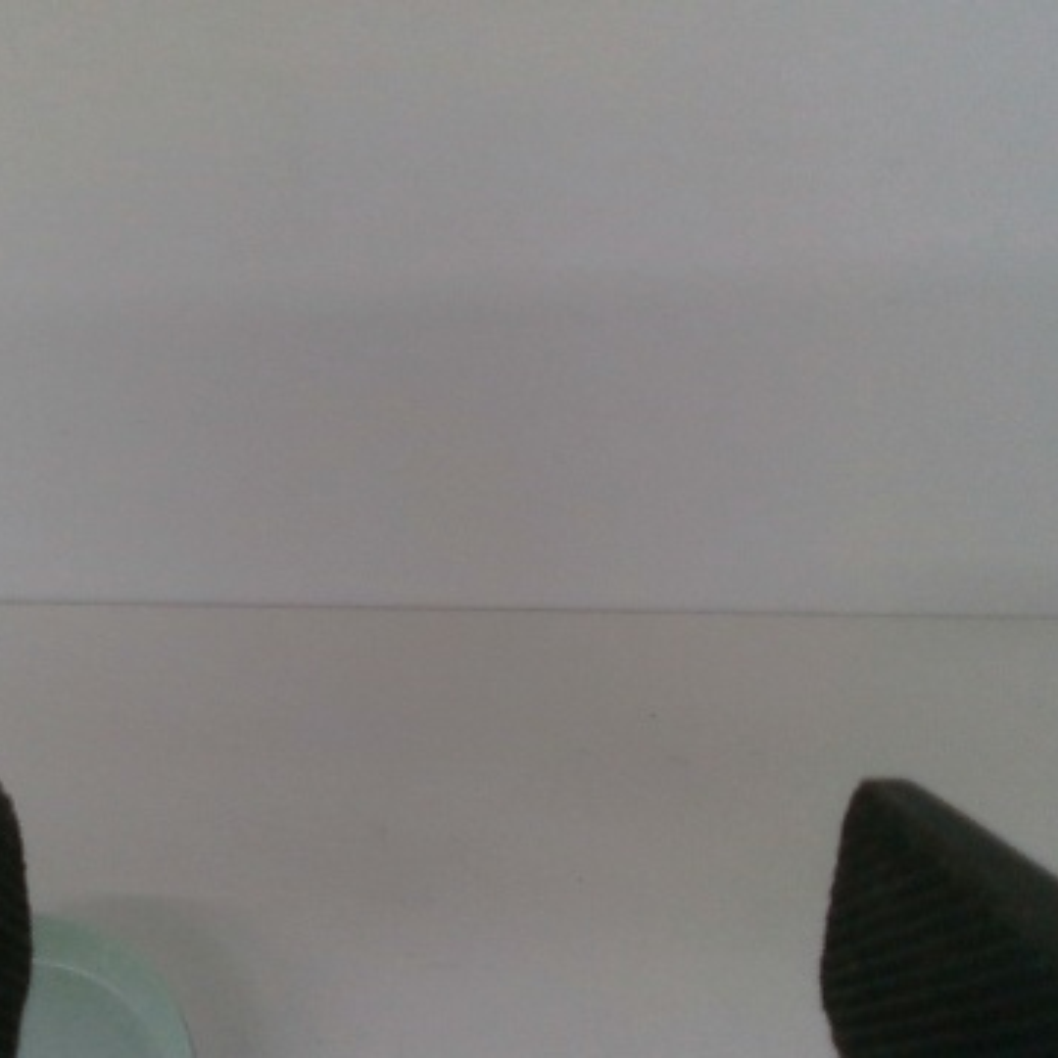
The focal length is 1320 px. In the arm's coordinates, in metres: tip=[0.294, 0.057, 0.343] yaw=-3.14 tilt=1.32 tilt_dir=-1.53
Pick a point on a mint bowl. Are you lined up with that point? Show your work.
Mint bowl: pixel (107, 994)
Going straight down, the gripper lands: below the picture
Offset right in the picture ~ -0.150 m
Offset up in the picture ~ 0.231 m
Picture right, in the arm's axes = (cos(yaw), sin(yaw)) = (cos(-3.14), sin(-3.14)) = (-1.000, -0.002)
Picture up, in the arm's axes = (-sin(yaw), cos(yaw)) = (0.002, -1.000)
Move = offset right * picture right + offset up * picture up = -0.150 * (-1.000, -0.002) + 0.231 * (0.002, -1.000) = (0.150, -0.231) m
Target = tip + move = (0.294, 0.057) + (0.150, -0.231) = (0.444, -0.174) m
Distance to move = sqrt(0.150**2 + (-0.231)**2) = 0.275 m
Lined up (within 0.02 m)? 0.275 >= 0.02, so no
